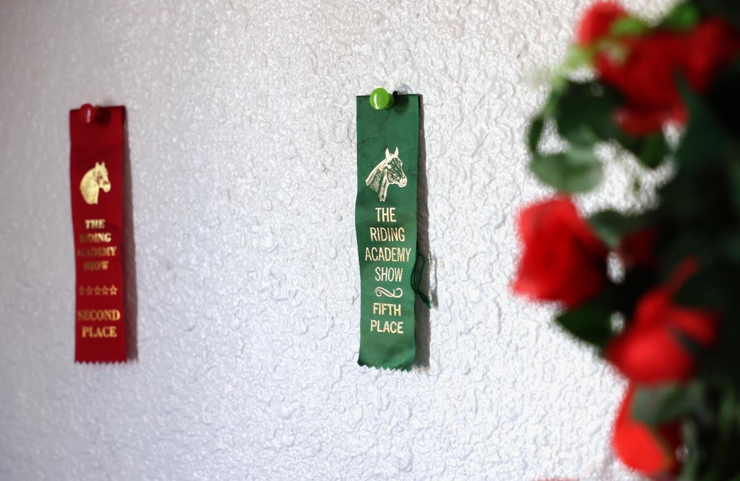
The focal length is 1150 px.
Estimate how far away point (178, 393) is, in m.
0.98
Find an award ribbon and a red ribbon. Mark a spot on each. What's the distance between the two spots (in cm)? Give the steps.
Award ribbon: at (386, 230), depth ≈ 86.2 cm
Red ribbon: at (98, 232), depth ≈ 102.3 cm
Difference in the image plane ≈ 25.4 cm
Depth difference = 102.3 − 86.2 = 16.1 cm
Straight-line distance = √(difference in the image plane² + depth difference²) = √(25.4² + 16.1²) = 30.1 cm
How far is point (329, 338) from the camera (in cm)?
89.5
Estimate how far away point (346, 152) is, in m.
0.88
